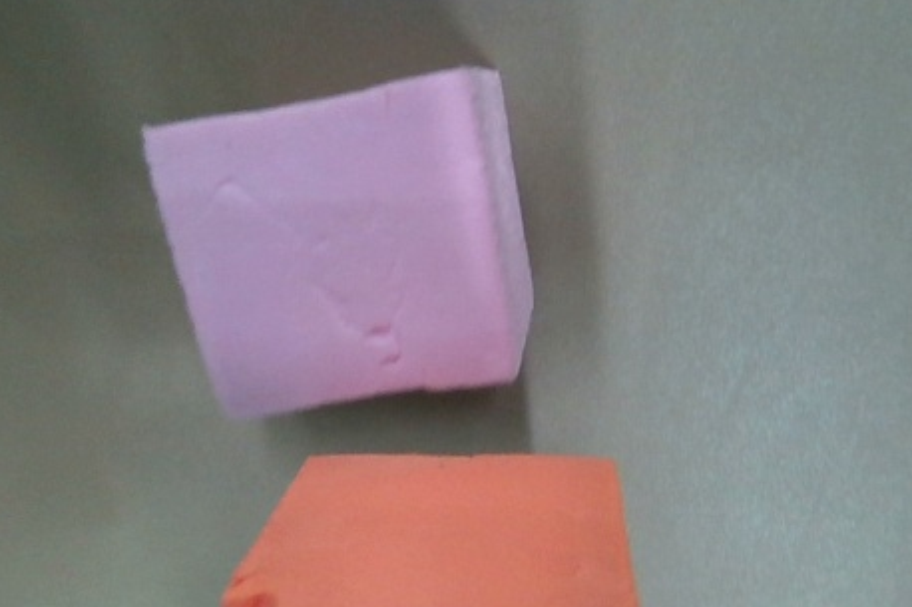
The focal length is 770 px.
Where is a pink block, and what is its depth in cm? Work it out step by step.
Position in the image: (345, 231)
Opposite edges: (320, 100), (366, 395)
Apparent size = √((366 − 320)² + (395 − 100)²) = 299 px
Physical size ≈ 5.8 cm
Depth = focal length × physical size / apparent size = 770 × 5.8 / 299 = 14.9 cm
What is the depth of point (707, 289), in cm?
20.6
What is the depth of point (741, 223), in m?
0.20
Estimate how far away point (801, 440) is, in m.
0.22
